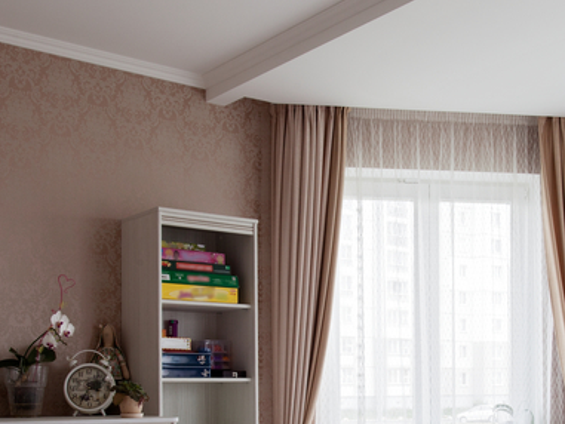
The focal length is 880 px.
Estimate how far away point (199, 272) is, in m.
3.91
